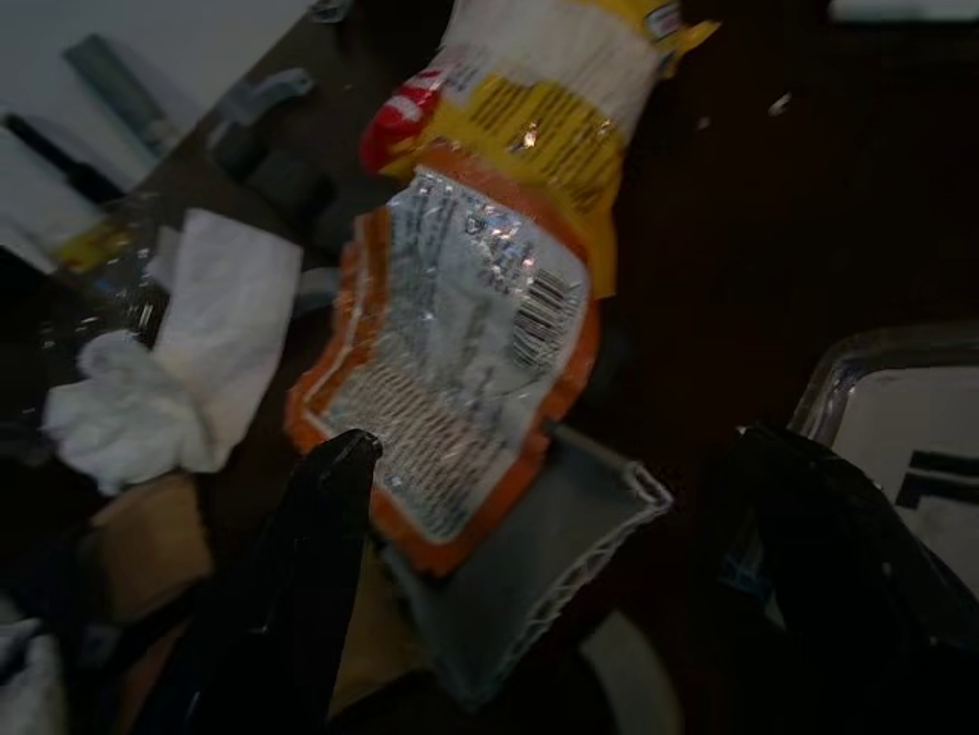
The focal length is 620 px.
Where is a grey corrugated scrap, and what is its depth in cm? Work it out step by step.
Pixel: (536, 568)
Endpoints: (424, 638), (610, 452)
Apparent span = √((610 - 424)² + (638 - 452)²) = 263 px
Physical span ≈ 5.2 cm
Distance from the camera = focal length · physical span / apparent span = 620 · 5.2 / 263 = 12.3 cm
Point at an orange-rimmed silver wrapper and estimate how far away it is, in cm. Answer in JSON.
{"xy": [461, 352], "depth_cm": 13.4}
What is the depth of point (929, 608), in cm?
6.3
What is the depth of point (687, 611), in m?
0.11
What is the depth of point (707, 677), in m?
0.10
